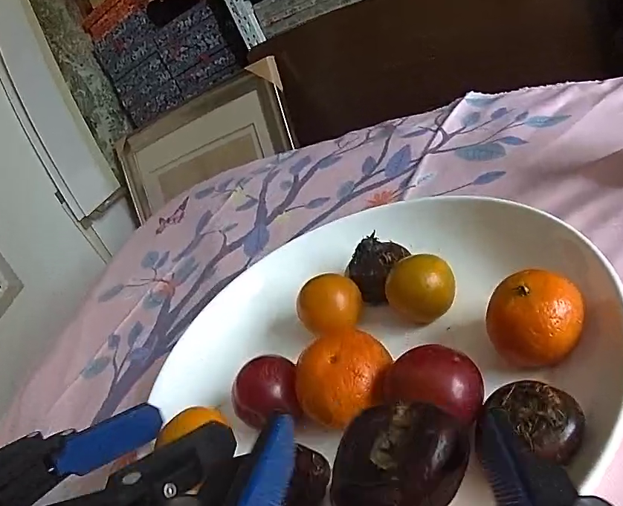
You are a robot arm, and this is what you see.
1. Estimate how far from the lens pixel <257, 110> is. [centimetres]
117.3 cm or so.
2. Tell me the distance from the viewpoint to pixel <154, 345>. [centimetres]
Depth: 37.3 cm.
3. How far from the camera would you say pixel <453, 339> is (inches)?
The camera is 8.8 in from pixel <453, 339>.
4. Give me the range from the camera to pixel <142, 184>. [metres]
The camera is 1.439 m from pixel <142, 184>.
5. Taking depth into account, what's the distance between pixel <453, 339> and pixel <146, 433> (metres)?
Close to 0.162 m.
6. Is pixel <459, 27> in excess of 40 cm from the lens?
Yes
